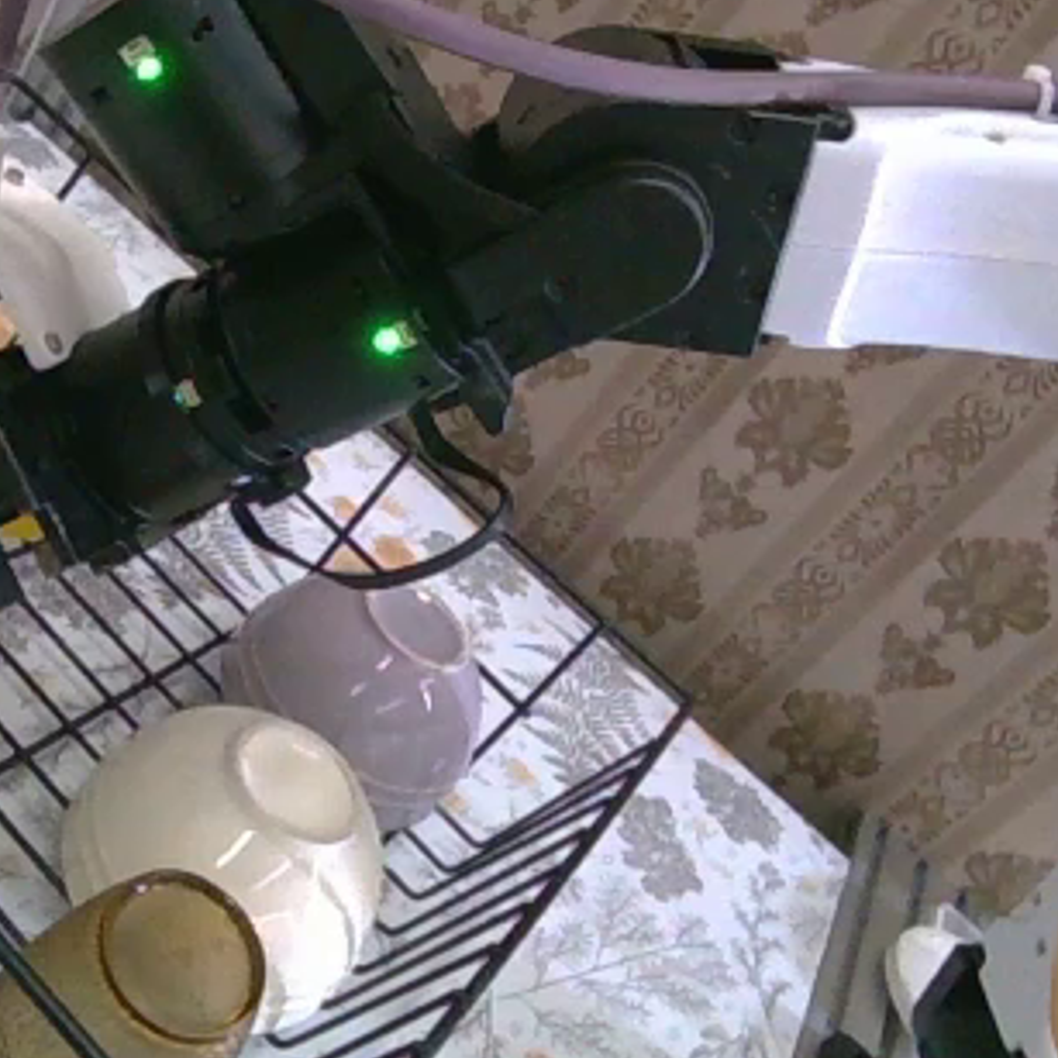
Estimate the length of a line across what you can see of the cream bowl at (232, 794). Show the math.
True size ≈ 10.4 cm
Edges: (108, 757), (365, 936)
Size in the image = √((365 − 108)² + (936 − 757)²) = 313 px
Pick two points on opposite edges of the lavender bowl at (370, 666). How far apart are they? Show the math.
True size ≈ 10.4 cm
Edges: (268, 597), (468, 762)
Size in the image = √((468 − 268)² + (762 − 597)²) = 259 px
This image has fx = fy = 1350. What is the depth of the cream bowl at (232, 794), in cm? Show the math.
Depth = focal length × true size ÷ size in the image = 1350 × 10.4 ÷ 313 = 44.9 cm
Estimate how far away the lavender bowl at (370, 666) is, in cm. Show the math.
Depth = focal length × true size ÷ size in the image = 1350 × 10.4 ÷ 259 = 54.2 cm
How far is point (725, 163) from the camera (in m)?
0.291
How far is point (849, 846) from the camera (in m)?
0.799
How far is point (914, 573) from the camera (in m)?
0.776
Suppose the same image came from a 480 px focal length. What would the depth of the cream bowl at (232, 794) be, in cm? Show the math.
Depth = focal length × true size ÷ size in the image = 480 × 10.4 ÷ 313 = 15.9 cm
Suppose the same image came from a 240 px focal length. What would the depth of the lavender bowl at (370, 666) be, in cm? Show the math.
Depth = focal length × true size ÷ size in the image = 240 × 10.4 ÷ 259 = 9.6 cm
